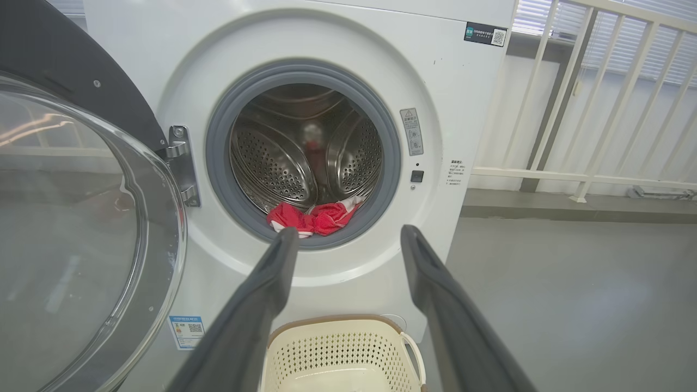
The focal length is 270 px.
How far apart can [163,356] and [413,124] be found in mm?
729

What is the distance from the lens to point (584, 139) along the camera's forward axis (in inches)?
54.02

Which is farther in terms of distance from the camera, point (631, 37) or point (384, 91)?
point (631, 37)

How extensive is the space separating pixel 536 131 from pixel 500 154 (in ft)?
0.722

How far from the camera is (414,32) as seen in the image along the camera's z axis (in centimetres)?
36.7

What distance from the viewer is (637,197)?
151.5cm

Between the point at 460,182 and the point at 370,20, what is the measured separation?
297 millimetres

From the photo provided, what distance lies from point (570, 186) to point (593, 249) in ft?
1.834

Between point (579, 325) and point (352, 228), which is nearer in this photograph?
point (352, 228)

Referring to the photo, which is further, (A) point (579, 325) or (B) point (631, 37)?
(B) point (631, 37)

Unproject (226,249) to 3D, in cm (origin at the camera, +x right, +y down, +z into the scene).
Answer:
(-22.8, 11.2, 49.1)

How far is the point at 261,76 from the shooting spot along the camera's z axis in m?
0.379

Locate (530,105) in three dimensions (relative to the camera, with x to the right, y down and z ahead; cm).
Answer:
(91.4, -42.2, 130.8)

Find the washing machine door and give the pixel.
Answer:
(81, 245)

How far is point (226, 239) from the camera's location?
483mm

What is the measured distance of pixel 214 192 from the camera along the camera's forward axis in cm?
44.7

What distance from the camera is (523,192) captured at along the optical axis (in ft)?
4.990

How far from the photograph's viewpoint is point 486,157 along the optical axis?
1383mm
